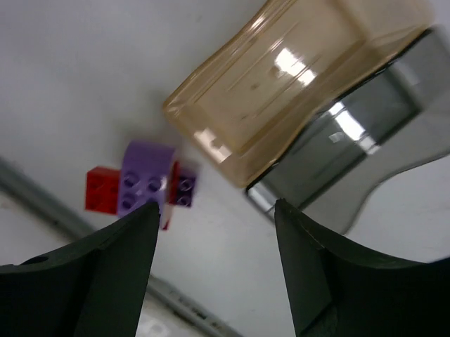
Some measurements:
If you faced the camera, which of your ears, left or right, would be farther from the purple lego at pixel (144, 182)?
Left.
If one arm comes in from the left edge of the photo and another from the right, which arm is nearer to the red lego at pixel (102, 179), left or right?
Left.
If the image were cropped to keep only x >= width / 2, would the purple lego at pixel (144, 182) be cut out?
Yes.
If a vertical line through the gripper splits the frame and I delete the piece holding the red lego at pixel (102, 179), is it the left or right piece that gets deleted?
Left.
